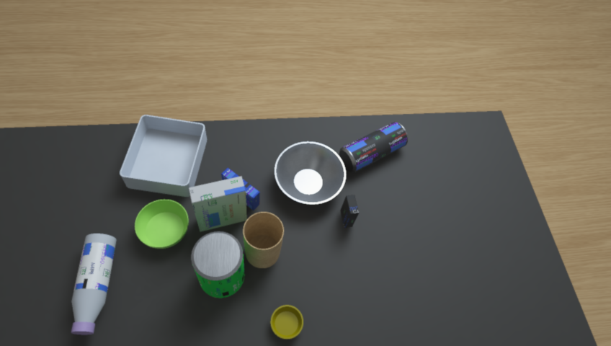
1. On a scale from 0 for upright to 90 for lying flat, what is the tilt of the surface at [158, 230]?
approx. 90°
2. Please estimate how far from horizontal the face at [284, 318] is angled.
approx. 0°
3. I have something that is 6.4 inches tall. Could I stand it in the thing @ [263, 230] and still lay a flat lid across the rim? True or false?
false
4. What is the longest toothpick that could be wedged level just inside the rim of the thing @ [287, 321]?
approx. 1.8 inches
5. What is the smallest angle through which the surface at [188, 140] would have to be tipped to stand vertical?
approx. 90°
